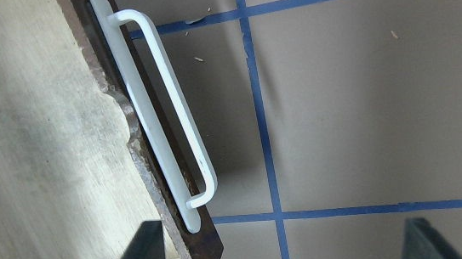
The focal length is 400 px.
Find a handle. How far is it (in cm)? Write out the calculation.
Position in the image: (110, 21)
Edges: (121, 11), (201, 205)
Apparent size = sqrt((201 - 121)^2 + (205 - 11)^2) = 210 px
Actual size ≈ 16.2 cm
Depth = focal length * actual size / apparent size = 400 * 16.2 / 210 = 30.9 cm
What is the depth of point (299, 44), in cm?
40.9
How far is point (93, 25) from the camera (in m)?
0.29
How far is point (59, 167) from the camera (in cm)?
37.7
